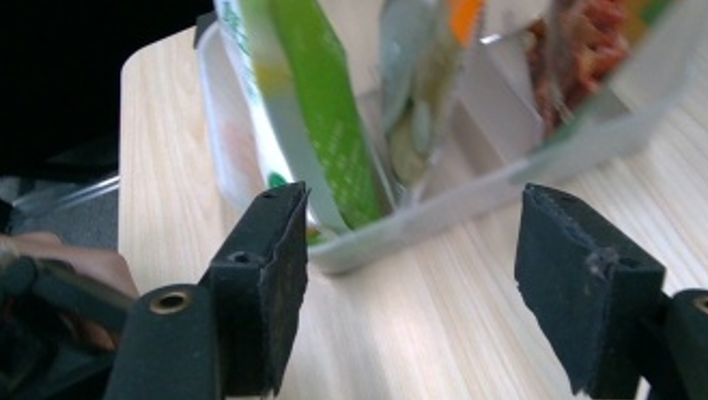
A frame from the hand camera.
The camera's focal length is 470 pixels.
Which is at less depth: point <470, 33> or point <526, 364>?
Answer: point <470, 33>
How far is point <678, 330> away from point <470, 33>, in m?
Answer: approximately 0.130 m
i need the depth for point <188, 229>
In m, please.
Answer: approximately 0.317 m
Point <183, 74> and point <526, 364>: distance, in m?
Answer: approximately 0.347 m
